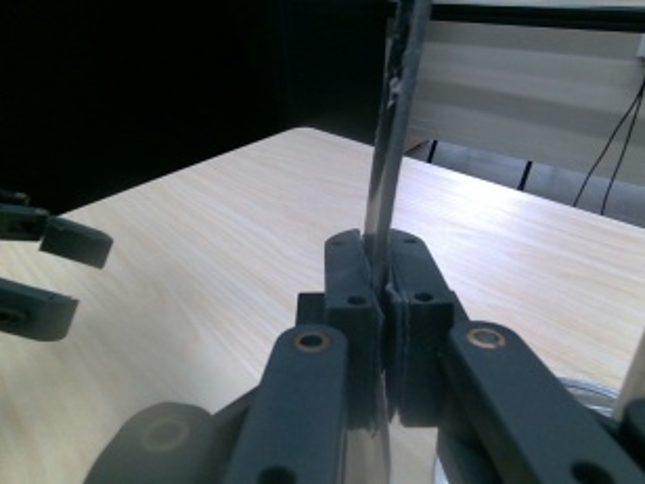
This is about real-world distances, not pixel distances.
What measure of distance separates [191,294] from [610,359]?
29.8 centimetres

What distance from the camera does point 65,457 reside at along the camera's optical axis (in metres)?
0.253

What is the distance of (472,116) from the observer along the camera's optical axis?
60.32 inches

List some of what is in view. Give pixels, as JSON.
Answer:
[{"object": "ladle", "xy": [396, 124]}]

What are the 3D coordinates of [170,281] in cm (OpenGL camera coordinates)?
(-12.6, -3.3, -38.1)

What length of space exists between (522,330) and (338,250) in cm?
24.8

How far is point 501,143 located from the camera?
150.2cm

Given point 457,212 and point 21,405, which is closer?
point 21,405

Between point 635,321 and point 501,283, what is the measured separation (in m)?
0.089

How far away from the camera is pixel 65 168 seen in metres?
0.949

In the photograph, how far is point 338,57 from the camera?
1.320 meters

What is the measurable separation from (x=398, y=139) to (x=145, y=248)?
15.43 inches

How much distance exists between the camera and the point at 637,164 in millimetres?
1234

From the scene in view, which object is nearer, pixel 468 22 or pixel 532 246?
pixel 532 246

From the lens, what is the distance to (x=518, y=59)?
134.7 centimetres

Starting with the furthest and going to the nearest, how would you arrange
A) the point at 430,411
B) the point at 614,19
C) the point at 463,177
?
the point at 614,19, the point at 463,177, the point at 430,411

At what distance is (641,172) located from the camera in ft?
4.052

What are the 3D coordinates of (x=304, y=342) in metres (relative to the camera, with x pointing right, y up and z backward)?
(-0.003, -0.016, -0.071)
